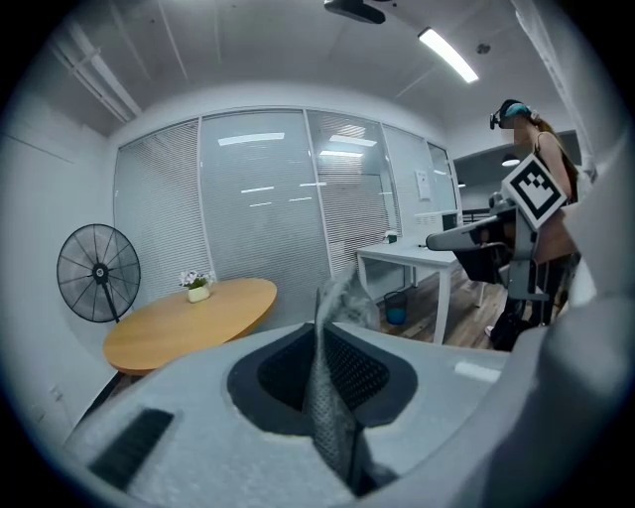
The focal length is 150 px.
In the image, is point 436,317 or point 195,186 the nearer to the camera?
point 195,186

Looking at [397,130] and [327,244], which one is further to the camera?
[397,130]

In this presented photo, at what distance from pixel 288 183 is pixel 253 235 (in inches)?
23.27

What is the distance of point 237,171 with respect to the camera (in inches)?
46.24

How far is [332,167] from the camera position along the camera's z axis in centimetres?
147.9

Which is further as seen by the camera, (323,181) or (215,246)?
(323,181)

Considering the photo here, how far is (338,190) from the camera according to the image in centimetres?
151.8

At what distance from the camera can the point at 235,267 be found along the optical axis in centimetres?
123.8

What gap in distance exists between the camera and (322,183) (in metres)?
1.45

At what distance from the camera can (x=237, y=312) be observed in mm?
557

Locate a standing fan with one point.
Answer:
(97, 273)

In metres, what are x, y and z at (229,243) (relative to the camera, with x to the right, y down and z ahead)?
(-0.764, -0.063, 1.205)

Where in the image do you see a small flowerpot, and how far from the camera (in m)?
(196, 287), 0.716 m

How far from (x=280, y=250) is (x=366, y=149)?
160.9 cm

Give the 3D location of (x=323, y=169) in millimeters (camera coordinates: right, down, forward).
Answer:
(73, -851, 1445)

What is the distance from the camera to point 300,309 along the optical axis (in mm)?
1475

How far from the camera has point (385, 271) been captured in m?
1.80

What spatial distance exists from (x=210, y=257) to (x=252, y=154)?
102.1 centimetres

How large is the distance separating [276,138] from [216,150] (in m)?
0.58
